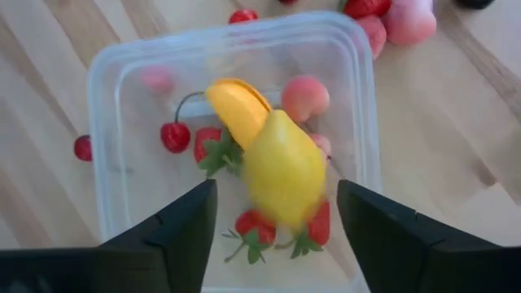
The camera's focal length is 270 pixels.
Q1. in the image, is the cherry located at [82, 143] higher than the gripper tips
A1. Yes.

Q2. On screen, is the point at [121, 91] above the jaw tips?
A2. Yes.

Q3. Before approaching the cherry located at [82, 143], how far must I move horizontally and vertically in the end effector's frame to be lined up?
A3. 16.4 cm left / 2.2 cm down.

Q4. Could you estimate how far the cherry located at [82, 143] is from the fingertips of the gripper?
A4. 20.2 cm.

